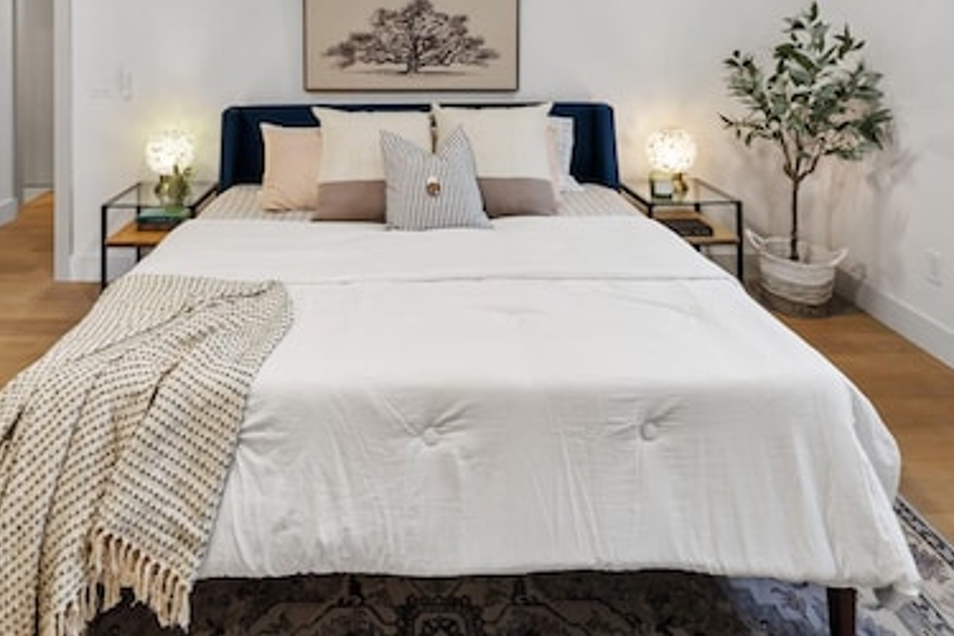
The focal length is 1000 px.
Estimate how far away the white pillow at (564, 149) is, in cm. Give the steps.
Edge pixels: (560, 116), (567, 190)
Physical span: about 34.9 cm
Span in pixels = sqrt((567 - 560)^2 + (190 - 116)^2) = 74 px
Distance = focal length * physical span / span in pixels = 1000 * 34.9 / 74 = 471.6 cm
